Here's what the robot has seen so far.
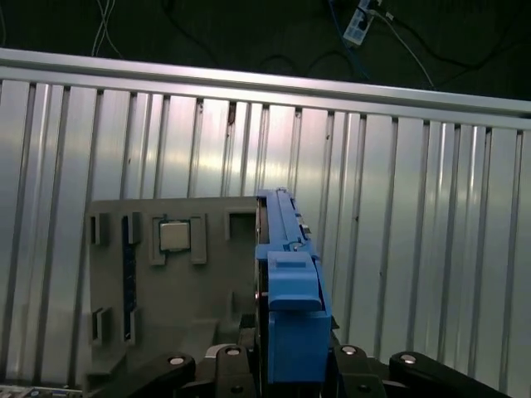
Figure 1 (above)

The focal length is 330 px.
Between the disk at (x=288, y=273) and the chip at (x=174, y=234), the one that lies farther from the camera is the chip.
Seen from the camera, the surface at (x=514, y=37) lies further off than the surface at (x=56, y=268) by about 36.4 in.
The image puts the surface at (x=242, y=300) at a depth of 15.0 in.
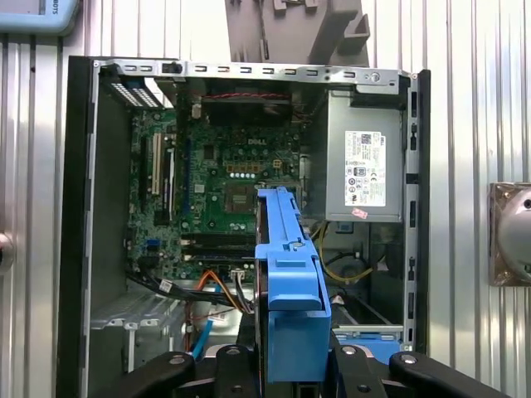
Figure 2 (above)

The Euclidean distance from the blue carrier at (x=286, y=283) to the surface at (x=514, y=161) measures 22.3 in.
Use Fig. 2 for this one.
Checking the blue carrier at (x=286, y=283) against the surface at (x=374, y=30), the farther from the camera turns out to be the surface at (x=374, y=30).
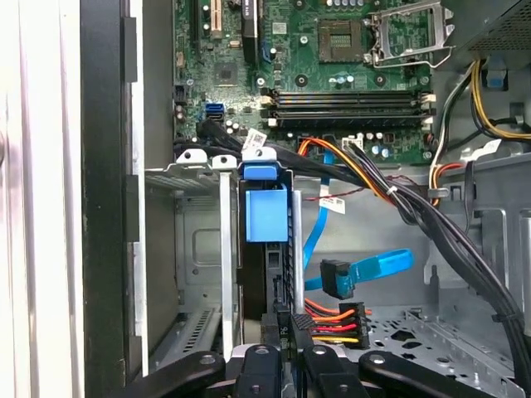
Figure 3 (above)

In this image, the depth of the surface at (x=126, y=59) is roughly 6.1 in.
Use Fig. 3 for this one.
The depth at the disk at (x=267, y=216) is 6.5 in.
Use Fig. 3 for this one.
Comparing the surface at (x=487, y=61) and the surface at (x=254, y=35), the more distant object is the surface at (x=487, y=61).
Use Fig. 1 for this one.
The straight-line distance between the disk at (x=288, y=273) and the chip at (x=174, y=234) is 11.2 in.
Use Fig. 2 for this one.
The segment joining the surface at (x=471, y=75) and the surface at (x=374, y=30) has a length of 6.6 in.
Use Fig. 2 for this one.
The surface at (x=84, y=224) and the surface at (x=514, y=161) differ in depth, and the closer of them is the surface at (x=84, y=224).
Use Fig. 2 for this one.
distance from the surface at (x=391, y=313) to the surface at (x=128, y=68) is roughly 14.9 in
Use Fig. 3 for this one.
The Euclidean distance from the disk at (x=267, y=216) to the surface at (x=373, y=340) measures 6.8 in.
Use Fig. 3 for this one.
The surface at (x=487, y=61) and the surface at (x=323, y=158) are 7.3 in apart.
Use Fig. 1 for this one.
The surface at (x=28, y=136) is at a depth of 15.4 in.
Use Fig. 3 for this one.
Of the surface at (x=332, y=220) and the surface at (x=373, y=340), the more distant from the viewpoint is the surface at (x=332, y=220).
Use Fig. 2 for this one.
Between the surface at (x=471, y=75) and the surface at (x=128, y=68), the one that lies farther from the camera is the surface at (x=471, y=75).
